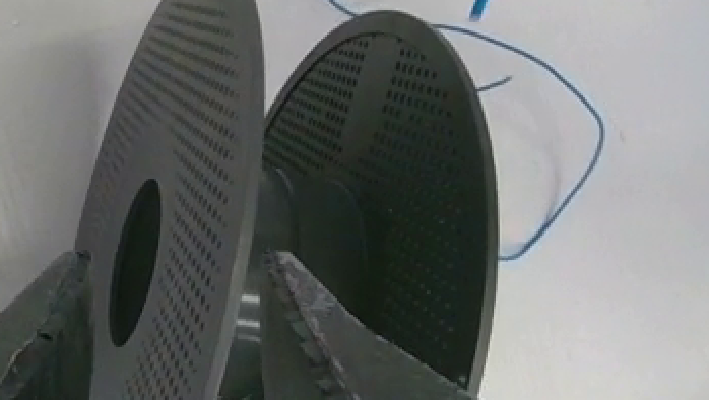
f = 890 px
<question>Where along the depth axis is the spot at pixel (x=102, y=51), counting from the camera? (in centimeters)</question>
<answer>about 37.8 cm</answer>
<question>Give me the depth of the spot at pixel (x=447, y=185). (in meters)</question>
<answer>about 0.246 m</answer>
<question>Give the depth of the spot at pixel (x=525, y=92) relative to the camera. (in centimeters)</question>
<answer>about 48.5 cm</answer>
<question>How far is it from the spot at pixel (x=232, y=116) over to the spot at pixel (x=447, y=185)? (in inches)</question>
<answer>about 2.6 in</answer>
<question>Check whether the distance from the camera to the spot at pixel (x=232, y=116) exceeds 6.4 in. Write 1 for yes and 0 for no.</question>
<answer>1</answer>
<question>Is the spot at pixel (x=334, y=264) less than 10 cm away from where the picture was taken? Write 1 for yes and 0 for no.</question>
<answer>0</answer>
